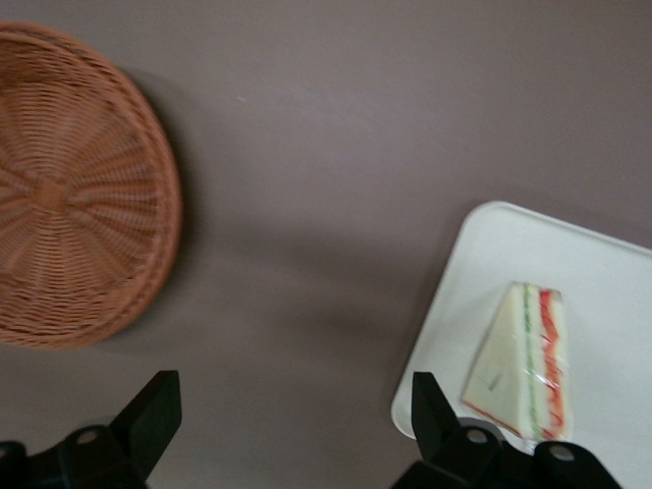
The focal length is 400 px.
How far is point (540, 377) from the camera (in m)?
0.334
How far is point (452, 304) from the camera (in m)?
0.401
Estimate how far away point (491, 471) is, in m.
0.094
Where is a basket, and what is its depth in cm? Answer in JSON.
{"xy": [92, 199], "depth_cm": 39.0}
